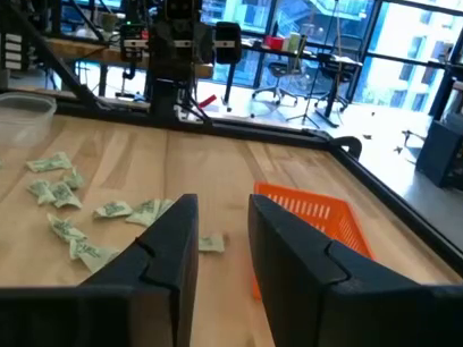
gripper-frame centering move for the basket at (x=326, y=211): Right: 14.2 centimeters, down: 16.5 centimeters
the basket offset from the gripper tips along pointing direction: 28.9 centimeters
